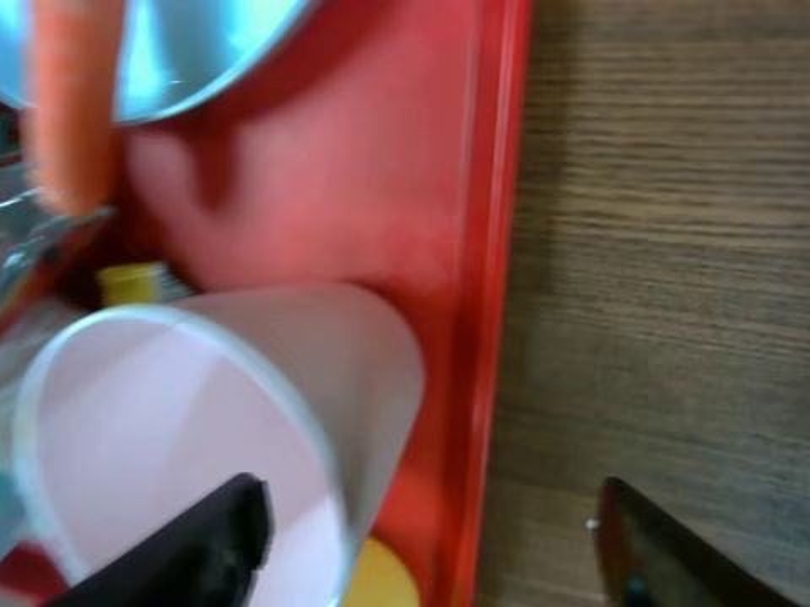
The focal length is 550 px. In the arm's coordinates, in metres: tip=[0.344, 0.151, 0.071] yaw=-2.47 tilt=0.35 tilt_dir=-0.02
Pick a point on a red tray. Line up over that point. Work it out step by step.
Red tray: pixel (333, 177)
Where the gripper would land: (488, 378)
Offset right in the picture ≈ -0.055 m
Offset up in the picture ≈ 0.056 m
Picture right, in the arm's axes = (cos(yaw), sin(yaw)) = (cos(-2.47), sin(-2.47)) = (-0.783, -0.622)
Picture up, in the arm's axes = (-sin(yaw), cos(yaw)) = (0.622, -0.783)
Move = offset right · picture right + offset up · picture up = -0.055 · (-0.783, -0.622) + 0.056 · (0.622, -0.783) = (0.078, -0.010) m
Goal = tip + move = (0.344, 0.151) + (0.078, -0.010) = (0.422, 0.141) m
Distance to move = √(0.078² + (-0.010)²) = 0.079 m
Lined up before the move (within 0.02 m)? 0.079 ≥ 0.02, so no
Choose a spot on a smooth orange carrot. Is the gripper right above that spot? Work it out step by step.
Smooth orange carrot: pixel (70, 135)
Where the gripper would land: (488, 378)
Offset right in the picture ≈ -0.112 m
Offset up in the picture ≈ 0.067 m
Picture right, in the arm's axes = (cos(yaw), sin(yaw)) = (cos(-2.47), sin(-2.47)) = (-0.783, -0.622)
Picture up, in the arm's axes = (-sin(yaw), cos(yaw)) = (0.622, -0.783)
Move = offset right · picture right + offset up · picture up = -0.112 · (-0.783, -0.622) + 0.067 · (0.622, -0.783) = (0.129, 0.017) m
Goal = tip + move = (0.344, 0.151) + (0.129, 0.017) = (0.473, 0.168) m
Distance to move = √(0.129² + 0.017²) = 0.130 m
Lined up (within 0.02 m)? 0.130 ≥ 0.02, so no
